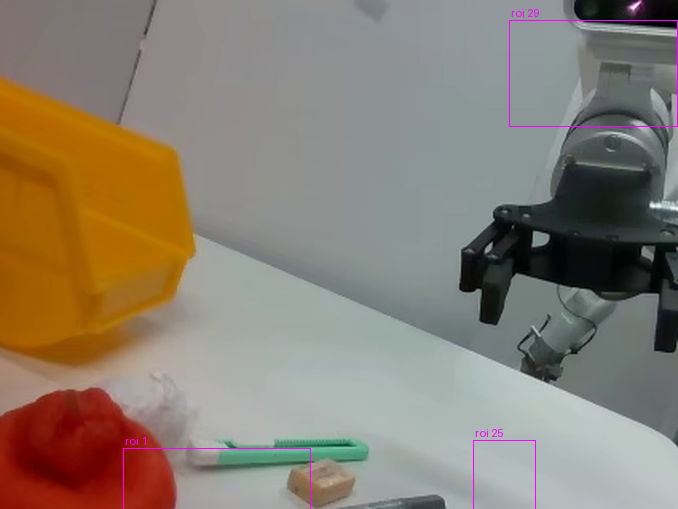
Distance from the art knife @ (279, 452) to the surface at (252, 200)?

They're about 46.5 centimetres apart.

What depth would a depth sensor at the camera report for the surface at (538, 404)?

The depth is 80.5 centimetres.

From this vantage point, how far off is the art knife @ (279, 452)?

About 53.1 centimetres from the camera.

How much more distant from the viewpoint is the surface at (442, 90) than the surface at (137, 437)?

Around 52.6 centimetres deeper.

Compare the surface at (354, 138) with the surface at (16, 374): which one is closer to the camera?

The surface at (16, 374) is nearer.

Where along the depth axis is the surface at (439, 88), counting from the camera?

Its depth is about 90.6 centimetres.

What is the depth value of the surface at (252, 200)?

About 96.4 centimetres.

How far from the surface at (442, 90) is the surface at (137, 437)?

I get 59.8 centimetres.

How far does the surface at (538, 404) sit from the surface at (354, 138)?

It's about 30.9 centimetres.

